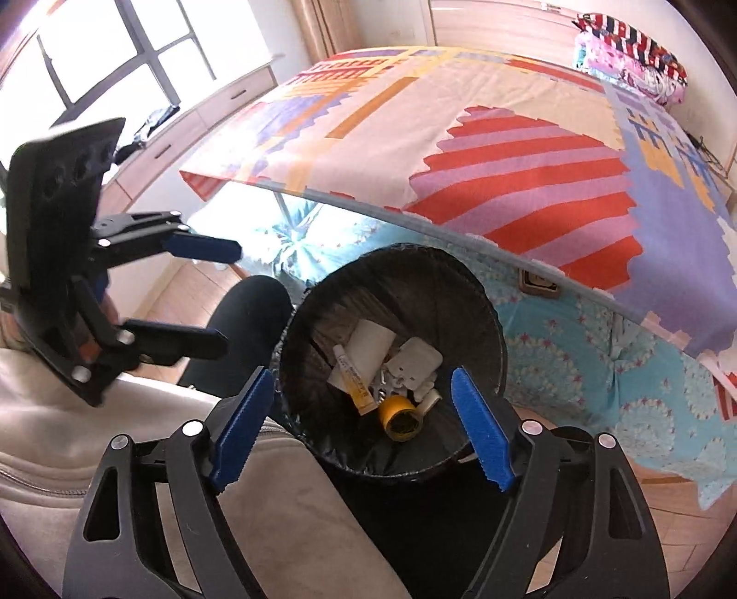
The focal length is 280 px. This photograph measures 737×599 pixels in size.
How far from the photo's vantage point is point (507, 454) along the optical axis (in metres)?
0.064

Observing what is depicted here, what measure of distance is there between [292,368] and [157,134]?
56.82 inches

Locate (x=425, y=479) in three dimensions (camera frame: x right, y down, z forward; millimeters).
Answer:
(49, 151, 202)

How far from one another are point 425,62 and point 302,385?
53.4 centimetres

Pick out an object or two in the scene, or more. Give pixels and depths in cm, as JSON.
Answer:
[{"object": "white roll", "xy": [371, 343], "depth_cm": 36.0}, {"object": "yellow tape roll", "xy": [402, 417], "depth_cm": 31.8}, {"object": "black-lined trash bin", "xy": [480, 297], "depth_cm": 25.4}, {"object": "white plastic card", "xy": [413, 362], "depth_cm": 36.0}, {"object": "yellow-and-white tube", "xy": [353, 378], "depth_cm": 34.2}, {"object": "blue flowered skirt", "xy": [576, 350], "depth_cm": 33.9}]

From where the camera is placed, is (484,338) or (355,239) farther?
(355,239)

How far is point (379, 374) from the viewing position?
0.358 meters

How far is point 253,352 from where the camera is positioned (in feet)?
1.266

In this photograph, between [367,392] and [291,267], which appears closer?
[367,392]

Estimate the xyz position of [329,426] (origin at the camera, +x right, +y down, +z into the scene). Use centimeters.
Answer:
(-4.2, 13.8, 28.8)

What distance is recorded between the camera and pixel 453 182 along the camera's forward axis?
0.186 meters

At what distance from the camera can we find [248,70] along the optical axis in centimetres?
115.2

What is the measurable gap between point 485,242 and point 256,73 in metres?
1.804

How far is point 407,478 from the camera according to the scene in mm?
205

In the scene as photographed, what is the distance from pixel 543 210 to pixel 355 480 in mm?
264

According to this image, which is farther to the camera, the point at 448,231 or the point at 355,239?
the point at 355,239

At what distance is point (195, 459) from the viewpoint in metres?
0.056

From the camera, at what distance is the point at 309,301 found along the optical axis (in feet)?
1.021
